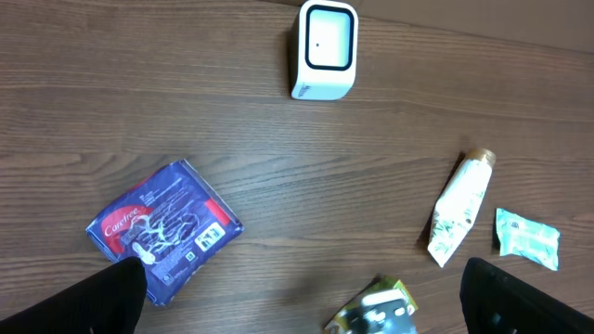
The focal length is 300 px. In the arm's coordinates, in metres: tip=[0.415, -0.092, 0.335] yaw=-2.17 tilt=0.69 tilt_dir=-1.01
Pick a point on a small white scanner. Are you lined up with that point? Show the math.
Small white scanner: pixel (322, 50)
Spot straight below the gripper: (224, 232)
Gap right in the picture ~ 0.121 m
Gap up in the picture ~ 0.250 m
Picture right, in the arm's axes = (cos(yaw), sin(yaw)) = (cos(-2.17), sin(-2.17)) = (-0.564, -0.826)
Picture up, in the arm's axes = (-sin(yaw), cos(yaw)) = (0.826, -0.564)
Move = gap right * picture right + gap up * picture up = 0.121 * (-0.564, -0.826) + 0.250 * (0.826, -0.564) = (0.138, -0.241) m
New position = tip + move = (0.415, -0.092) + (0.138, -0.241) = (0.553, -0.333) m
Length of the move = sqrt(0.138**2 + (-0.241)**2) = 0.278 m
Lined up (within 0.02 m)? 0.278 >= 0.02, so no
